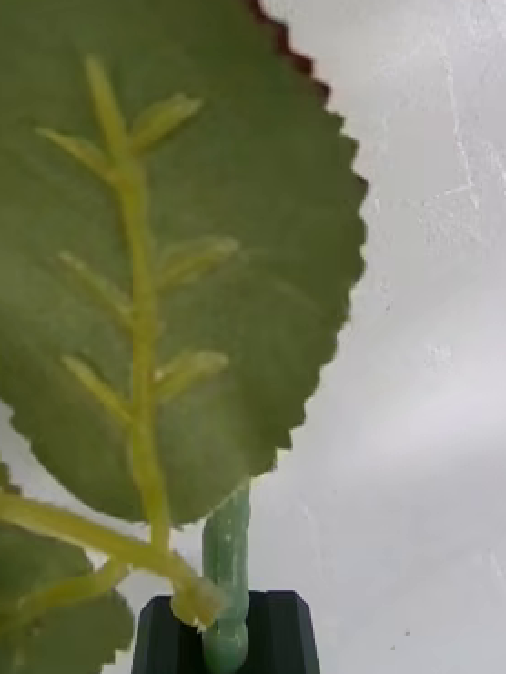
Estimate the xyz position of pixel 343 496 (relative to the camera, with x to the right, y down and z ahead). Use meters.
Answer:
(0.015, 0.026, 0.123)

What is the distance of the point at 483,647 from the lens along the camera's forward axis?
0.482 ft

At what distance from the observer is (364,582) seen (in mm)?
133

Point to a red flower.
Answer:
(226,549)

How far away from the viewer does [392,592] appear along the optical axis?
0.136 m

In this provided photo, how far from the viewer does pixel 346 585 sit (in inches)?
5.23

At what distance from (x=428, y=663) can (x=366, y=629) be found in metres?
0.017

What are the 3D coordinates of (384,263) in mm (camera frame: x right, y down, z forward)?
(19, -11, 104)

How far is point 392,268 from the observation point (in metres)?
0.105

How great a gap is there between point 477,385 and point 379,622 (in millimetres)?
51

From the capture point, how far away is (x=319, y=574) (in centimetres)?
13.0

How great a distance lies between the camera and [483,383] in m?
0.117

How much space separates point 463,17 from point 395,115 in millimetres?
15

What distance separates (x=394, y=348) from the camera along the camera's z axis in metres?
0.111
